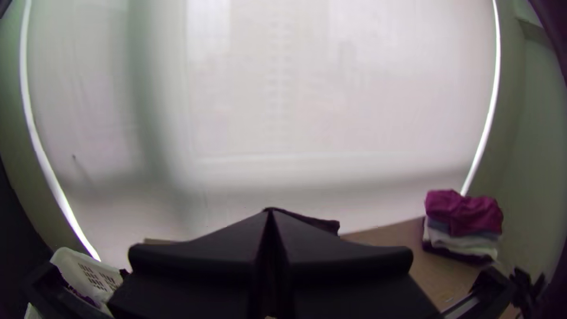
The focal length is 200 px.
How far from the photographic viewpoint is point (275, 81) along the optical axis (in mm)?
404

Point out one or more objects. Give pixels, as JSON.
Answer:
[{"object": "white basket", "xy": [77, 260]}]

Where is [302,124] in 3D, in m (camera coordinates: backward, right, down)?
(-0.456, 0.075, -0.089)

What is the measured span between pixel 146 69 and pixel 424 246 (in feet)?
2.900

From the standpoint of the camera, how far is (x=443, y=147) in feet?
1.813

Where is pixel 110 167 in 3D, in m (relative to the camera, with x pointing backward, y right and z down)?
(-0.436, -0.438, 0.011)

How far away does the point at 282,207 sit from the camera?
0.558 meters

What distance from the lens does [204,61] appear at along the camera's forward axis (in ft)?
1.191

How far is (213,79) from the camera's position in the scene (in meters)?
0.385

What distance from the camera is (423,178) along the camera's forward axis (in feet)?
1.977

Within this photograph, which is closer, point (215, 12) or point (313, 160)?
point (215, 12)

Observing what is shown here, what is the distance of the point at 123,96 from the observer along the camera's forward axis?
36.2 centimetres

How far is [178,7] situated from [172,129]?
274 millimetres

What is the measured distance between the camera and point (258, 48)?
366mm

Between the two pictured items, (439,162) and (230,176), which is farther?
(439,162)

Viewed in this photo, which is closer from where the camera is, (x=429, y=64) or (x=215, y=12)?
(x=215, y=12)

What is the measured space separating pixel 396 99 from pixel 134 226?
0.875 m

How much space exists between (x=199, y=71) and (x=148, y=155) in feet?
0.783
